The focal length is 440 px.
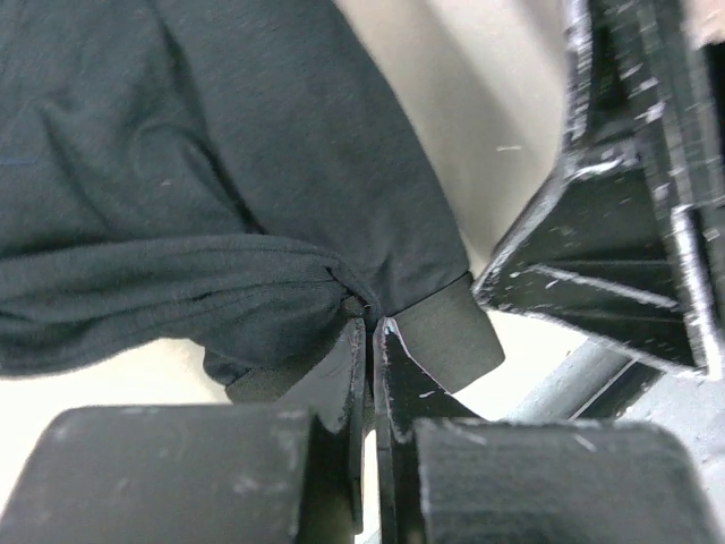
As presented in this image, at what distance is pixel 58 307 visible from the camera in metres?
0.138

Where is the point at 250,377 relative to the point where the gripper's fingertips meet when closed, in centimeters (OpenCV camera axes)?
(-4.3, 1.9, 1.0)

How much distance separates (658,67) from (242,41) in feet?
0.416

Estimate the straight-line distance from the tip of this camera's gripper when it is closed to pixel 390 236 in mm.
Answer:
37

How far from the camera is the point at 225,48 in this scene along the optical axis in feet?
0.487

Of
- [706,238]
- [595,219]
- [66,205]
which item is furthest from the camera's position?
[66,205]

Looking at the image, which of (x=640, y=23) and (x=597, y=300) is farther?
(x=597, y=300)

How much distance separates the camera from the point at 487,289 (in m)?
0.162

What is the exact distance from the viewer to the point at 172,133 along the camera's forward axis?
0.491ft

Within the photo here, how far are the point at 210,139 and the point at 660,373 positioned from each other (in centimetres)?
22.5

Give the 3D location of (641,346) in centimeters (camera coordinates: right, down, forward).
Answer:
(7.8, 2.1, 12.4)

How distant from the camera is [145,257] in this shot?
14.0 cm

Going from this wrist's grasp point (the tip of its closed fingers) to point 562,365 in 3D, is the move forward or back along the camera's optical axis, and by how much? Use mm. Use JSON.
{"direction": "forward", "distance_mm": 52}

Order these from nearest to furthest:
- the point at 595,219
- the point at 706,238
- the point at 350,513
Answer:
the point at 350,513
the point at 706,238
the point at 595,219

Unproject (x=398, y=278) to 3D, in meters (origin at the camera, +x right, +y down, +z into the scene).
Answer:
(0.011, 0.002, 0.166)

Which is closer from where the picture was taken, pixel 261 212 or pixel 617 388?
pixel 261 212

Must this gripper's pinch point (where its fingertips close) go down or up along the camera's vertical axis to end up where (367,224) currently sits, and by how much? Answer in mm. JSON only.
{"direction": "up", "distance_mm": 37}

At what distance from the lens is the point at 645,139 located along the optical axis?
0.082 m

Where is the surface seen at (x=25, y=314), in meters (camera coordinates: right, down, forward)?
(-0.107, 0.013, 0.137)

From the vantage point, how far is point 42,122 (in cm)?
14.1

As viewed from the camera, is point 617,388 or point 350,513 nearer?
point 350,513

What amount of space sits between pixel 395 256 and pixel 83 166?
11.0cm

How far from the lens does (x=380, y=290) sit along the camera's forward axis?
6.49 inches

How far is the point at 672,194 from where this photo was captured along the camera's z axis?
0.085 meters

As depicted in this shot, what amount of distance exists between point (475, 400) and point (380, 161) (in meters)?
0.109

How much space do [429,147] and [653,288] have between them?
9.9 cm

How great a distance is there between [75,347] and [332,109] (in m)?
0.120
